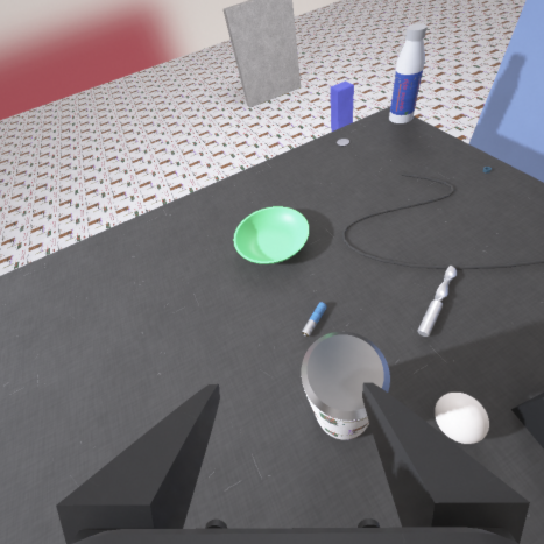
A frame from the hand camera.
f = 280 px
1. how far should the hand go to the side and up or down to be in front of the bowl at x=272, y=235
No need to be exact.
left by 3 cm, up by 5 cm
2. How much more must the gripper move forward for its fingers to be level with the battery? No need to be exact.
19 cm
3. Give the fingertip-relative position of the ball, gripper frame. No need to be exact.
right by 14 cm, down by 8 cm, forward by 7 cm
